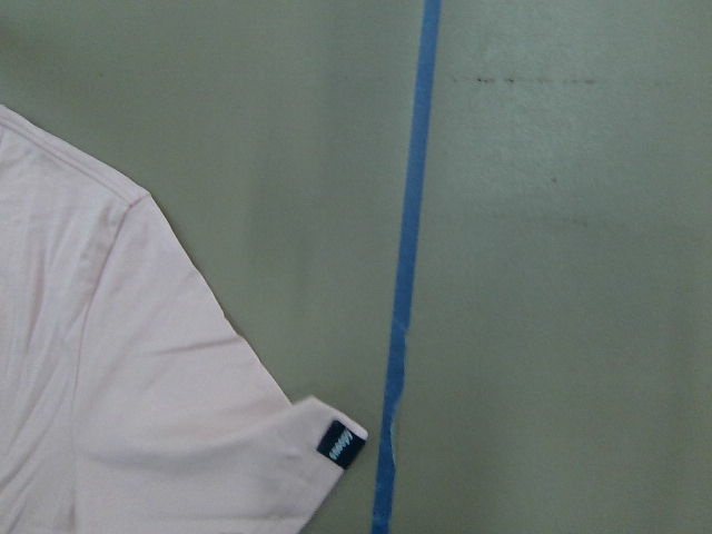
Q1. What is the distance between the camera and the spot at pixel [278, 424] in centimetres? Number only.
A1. 29

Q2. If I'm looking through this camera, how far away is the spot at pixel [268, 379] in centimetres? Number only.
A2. 29

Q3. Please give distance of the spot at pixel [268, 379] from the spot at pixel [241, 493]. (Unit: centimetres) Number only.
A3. 6

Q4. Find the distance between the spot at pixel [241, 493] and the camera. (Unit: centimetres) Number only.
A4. 28

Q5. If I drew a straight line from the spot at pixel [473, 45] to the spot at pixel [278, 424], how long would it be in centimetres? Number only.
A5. 25

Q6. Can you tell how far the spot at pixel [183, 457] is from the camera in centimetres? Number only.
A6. 29

